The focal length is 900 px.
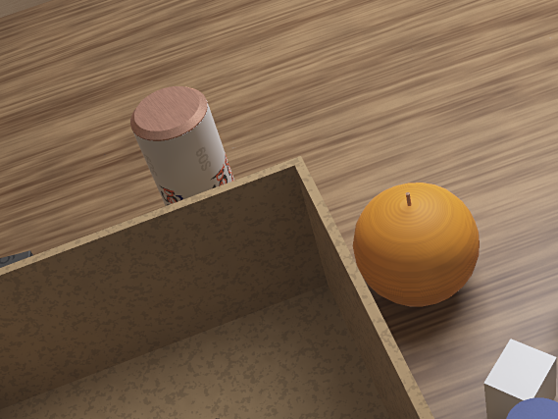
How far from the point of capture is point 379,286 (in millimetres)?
574

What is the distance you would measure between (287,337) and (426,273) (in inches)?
4.31

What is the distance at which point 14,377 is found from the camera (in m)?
0.597

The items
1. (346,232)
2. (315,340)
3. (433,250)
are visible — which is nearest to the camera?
(433,250)

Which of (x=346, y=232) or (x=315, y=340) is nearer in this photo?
(x=315, y=340)

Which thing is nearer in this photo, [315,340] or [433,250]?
[433,250]

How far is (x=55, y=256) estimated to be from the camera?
53.8cm

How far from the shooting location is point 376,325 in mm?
452

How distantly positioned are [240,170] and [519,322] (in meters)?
0.265

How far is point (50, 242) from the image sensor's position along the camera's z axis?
723 mm

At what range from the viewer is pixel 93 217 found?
73.3 cm

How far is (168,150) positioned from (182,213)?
0.183 ft

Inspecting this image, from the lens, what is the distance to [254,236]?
22.72 inches

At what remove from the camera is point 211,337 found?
24.35 inches

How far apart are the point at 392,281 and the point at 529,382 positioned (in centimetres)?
10.5

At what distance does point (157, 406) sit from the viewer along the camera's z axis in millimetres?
588

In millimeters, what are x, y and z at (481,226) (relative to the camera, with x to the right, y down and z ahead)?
(144, 12, 640)

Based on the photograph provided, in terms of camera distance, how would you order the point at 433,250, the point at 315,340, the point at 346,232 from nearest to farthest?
the point at 433,250 < the point at 315,340 < the point at 346,232

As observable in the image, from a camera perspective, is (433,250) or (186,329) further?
(186,329)

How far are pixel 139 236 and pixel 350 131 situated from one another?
25.2 centimetres

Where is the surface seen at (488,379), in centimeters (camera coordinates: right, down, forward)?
(11.9, 9.6, 50.8)

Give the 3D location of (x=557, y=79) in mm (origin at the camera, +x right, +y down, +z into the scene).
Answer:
(226, -105, 728)

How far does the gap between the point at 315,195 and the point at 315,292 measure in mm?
121
